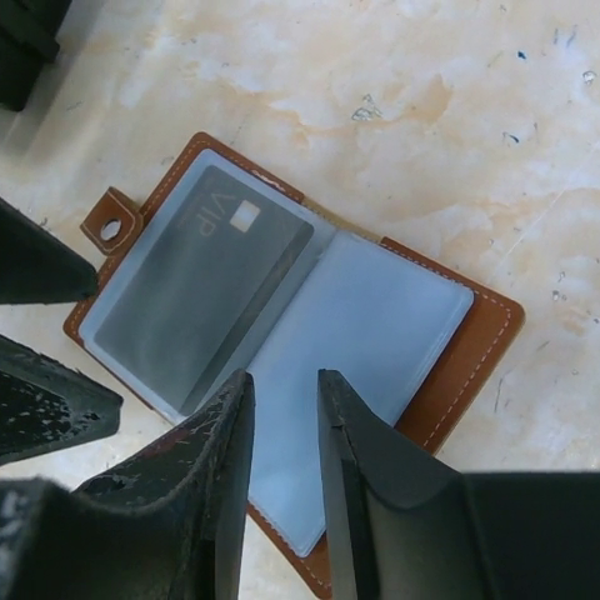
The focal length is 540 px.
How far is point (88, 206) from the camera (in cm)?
24.3
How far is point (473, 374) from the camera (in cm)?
15.9
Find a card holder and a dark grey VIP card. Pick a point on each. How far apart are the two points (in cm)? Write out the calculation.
Card holder: pixel (115, 221), depth ≈ 21.1 cm
Dark grey VIP card: pixel (233, 240), depth ≈ 20.8 cm
Difference in the image plane ≈ 4.7 cm
Depth difference = 21.1 − 20.8 = 0.3 cm
Straight-line distance = √(difference in the image plane² + depth difference²) = √(4.7² + 0.3²) = 4.7 cm
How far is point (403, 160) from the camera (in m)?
0.210
